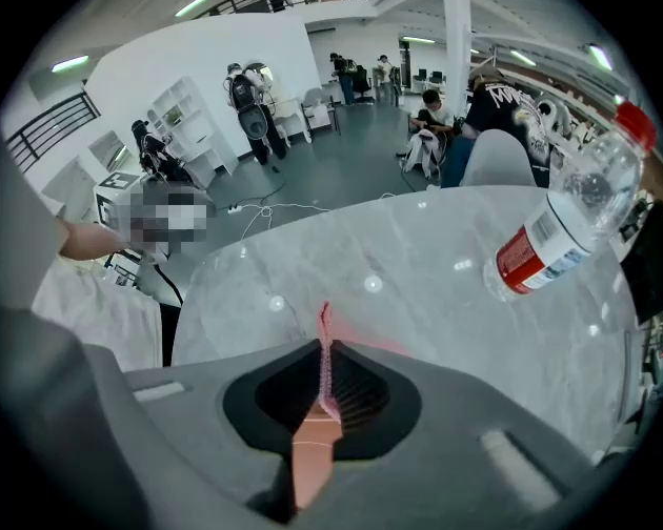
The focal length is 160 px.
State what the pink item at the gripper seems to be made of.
Woven fabric

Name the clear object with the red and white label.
It is a plastic bottle.

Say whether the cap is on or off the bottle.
The cap is on the bottle.

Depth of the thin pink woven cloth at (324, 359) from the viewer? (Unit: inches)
Around 3.9 inches.

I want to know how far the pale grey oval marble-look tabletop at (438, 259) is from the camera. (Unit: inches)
It's 7.4 inches away.

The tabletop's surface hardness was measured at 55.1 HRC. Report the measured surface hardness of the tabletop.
The tabletop's measured surface hardness is 55.1 HRC.

